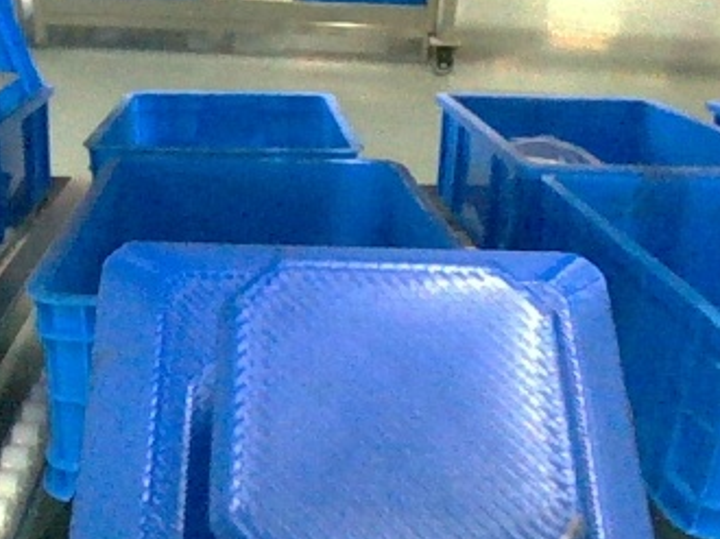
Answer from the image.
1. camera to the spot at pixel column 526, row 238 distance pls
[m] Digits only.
1.010
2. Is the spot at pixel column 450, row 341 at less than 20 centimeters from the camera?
Yes
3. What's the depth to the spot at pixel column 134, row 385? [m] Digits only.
0.065
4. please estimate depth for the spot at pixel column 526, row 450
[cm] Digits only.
6.6
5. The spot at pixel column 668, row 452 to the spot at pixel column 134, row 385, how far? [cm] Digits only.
64.5
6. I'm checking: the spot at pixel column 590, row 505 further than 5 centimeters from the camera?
Yes
